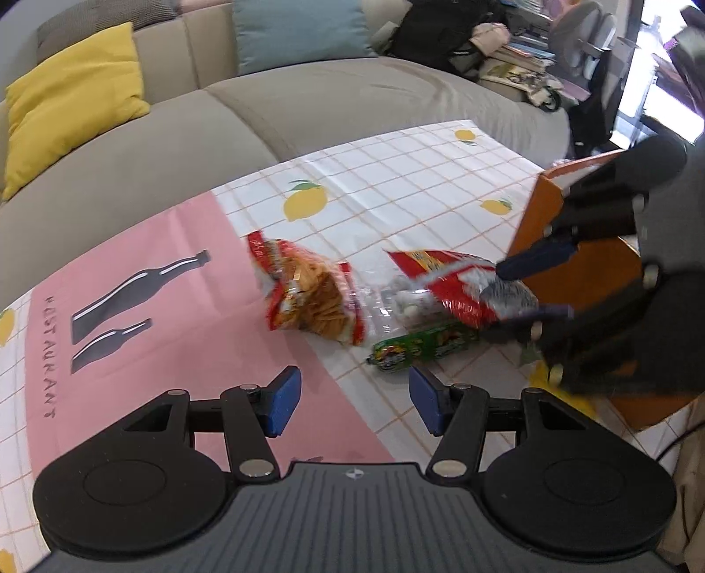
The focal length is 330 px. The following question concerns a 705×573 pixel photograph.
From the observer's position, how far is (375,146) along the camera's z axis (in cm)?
46.4

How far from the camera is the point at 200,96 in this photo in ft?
2.217

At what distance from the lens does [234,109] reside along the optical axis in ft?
1.979

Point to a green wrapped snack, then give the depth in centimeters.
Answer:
(422, 347), 23.0 centimeters

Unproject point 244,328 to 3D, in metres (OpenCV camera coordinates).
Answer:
(-0.090, 0.027, 0.258)

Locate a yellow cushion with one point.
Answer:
(74, 97)

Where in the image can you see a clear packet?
[378, 300]

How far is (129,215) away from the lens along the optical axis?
36.6 cm

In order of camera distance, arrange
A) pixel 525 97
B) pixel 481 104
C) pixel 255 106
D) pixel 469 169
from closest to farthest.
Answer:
pixel 469 169 < pixel 255 106 < pixel 481 104 < pixel 525 97

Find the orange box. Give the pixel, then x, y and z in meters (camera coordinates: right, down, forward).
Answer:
[596,277], at (0.182, -0.013, 0.197)

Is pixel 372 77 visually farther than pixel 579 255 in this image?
Yes

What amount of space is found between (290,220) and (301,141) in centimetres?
22.1

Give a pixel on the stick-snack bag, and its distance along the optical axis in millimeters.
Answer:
(308, 295), 224 millimeters

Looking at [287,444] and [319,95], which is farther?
[319,95]

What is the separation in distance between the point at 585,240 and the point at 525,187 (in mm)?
321

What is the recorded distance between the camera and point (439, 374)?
235mm

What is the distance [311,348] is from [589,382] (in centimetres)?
19.3

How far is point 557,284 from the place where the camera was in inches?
9.29

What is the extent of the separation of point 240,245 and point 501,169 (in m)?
0.389

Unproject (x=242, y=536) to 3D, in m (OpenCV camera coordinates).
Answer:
(-0.018, 0.040, 0.041)

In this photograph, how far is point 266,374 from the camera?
0.765 feet

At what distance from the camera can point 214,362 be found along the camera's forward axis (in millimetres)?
237

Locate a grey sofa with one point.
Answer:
(308, 105)
